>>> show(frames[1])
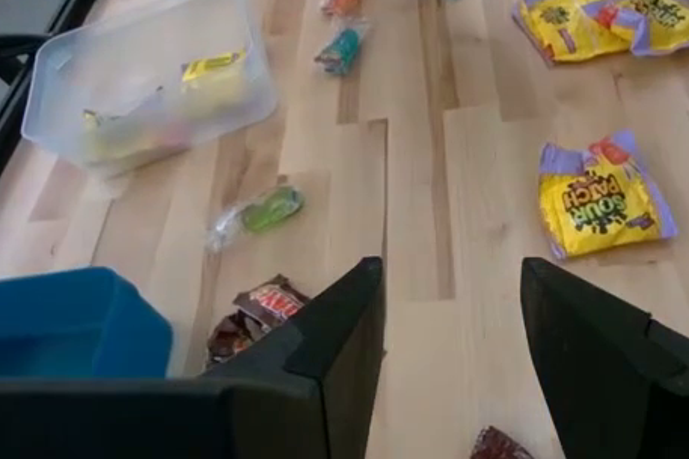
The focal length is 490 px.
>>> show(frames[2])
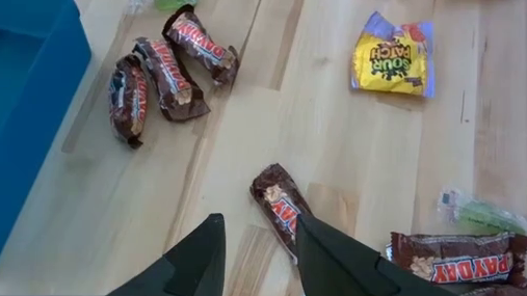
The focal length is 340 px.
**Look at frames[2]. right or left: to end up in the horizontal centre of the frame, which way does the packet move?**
left

